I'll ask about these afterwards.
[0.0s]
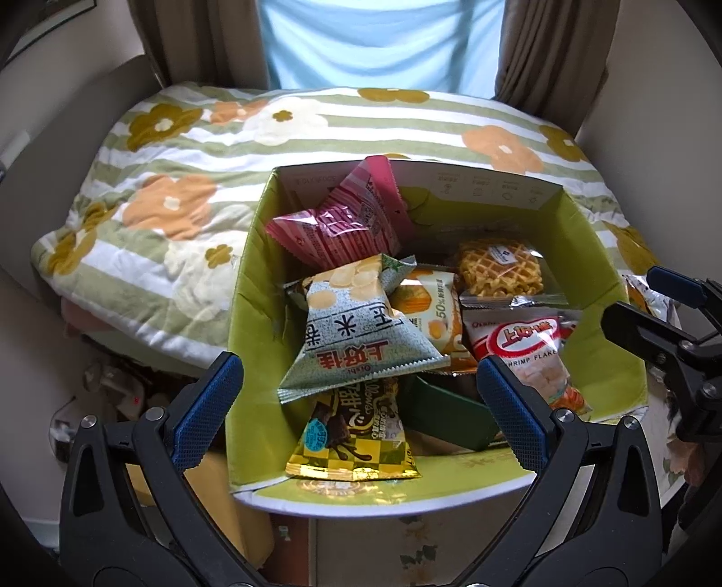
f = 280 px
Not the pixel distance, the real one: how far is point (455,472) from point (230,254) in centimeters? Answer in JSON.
{"result_cm": 55.1}
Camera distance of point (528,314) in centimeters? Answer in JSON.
{"result_cm": 21.8}
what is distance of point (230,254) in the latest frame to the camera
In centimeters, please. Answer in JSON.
{"result_cm": 54.2}
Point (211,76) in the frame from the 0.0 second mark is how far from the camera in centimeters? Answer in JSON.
{"result_cm": 95.3}
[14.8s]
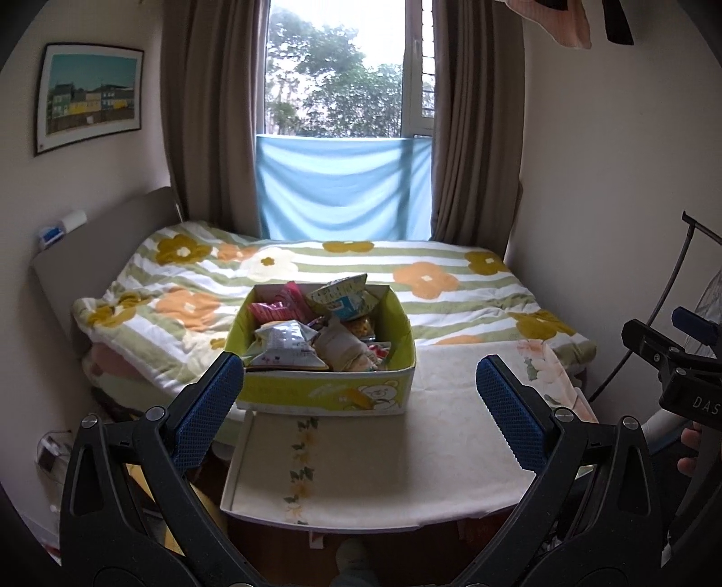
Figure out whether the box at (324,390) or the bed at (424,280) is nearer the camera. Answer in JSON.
{"result": "box"}
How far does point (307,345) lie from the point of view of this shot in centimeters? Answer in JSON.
{"result_cm": 40.4}
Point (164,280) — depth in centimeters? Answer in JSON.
{"result_cm": 102.5}
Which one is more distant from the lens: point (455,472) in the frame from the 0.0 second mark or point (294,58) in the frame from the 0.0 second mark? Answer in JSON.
{"result": "point (294,58) in the frame from the 0.0 second mark"}
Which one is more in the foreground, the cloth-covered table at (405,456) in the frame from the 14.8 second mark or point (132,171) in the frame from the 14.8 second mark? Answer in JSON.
{"result": "cloth-covered table at (405,456) in the frame from the 14.8 second mark"}
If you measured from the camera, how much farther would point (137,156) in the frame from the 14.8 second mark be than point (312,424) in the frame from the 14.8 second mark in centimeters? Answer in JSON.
{"result_cm": 63.1}
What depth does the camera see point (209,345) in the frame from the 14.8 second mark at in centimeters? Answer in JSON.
{"result_cm": 80.9}
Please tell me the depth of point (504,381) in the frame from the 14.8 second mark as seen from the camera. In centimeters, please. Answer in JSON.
{"result_cm": 9.3}
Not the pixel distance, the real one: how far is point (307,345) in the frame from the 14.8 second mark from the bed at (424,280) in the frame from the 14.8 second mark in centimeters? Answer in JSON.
{"result_cm": 91.1}
